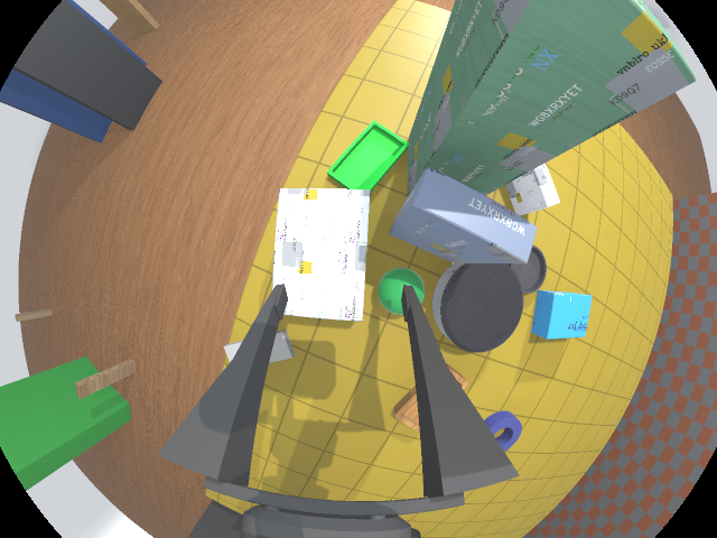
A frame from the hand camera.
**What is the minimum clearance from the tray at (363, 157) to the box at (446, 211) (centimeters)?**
3.1

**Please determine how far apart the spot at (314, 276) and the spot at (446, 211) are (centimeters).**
10.8

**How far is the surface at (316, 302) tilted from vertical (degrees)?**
90

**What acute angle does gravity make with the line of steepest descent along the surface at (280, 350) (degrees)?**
90

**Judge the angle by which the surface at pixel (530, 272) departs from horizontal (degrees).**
0

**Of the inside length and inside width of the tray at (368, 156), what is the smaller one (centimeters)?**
3.6

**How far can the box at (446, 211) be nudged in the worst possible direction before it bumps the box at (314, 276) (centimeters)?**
1.9

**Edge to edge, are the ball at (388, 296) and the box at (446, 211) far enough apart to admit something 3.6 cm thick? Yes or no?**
no

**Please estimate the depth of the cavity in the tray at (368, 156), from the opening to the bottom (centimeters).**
0.8

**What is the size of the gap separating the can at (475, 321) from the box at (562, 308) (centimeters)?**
4.1

